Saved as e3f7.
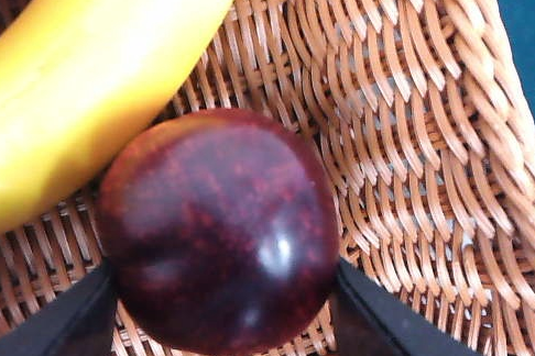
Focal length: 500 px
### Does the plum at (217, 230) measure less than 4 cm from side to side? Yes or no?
no

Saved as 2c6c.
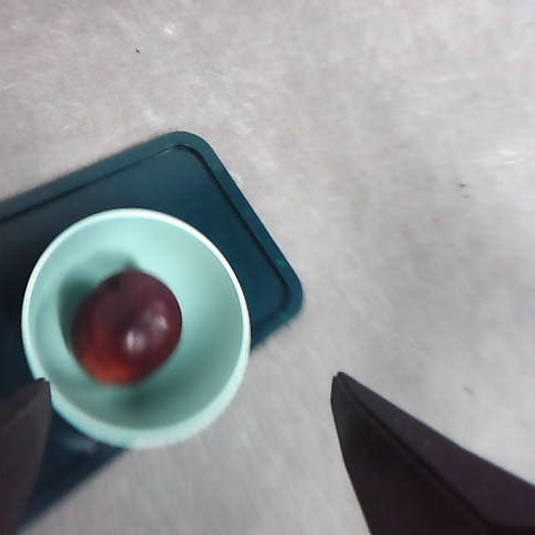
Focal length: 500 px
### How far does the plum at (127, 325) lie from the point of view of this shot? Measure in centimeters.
26.4 cm, roughly.

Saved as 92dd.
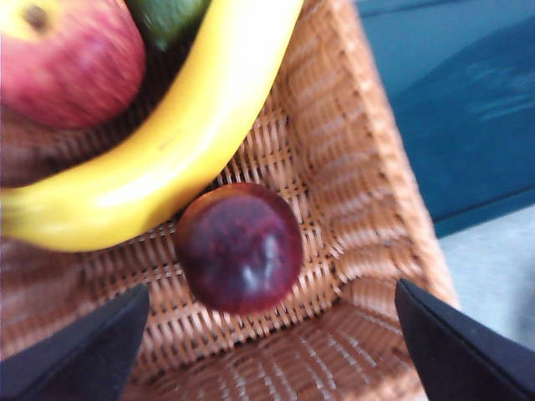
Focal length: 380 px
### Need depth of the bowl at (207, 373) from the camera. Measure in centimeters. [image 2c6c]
It's about 28.8 cm away.

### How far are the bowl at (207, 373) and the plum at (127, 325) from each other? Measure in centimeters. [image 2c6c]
5.7 cm

